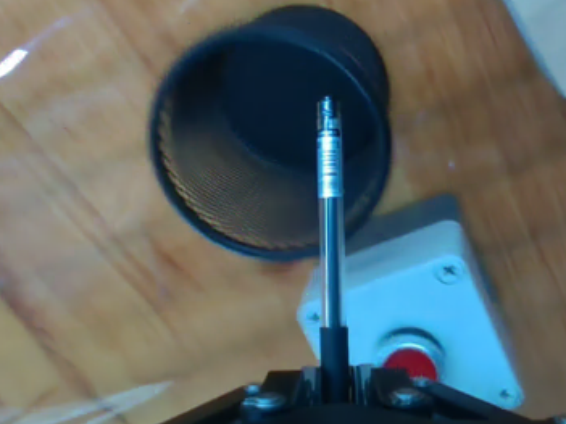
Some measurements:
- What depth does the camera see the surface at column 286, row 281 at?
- 39.1 centimeters
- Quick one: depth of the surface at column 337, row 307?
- 16.2 centimeters
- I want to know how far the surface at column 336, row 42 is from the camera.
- 26.9 centimeters
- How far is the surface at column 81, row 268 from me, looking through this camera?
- 40.8 centimeters
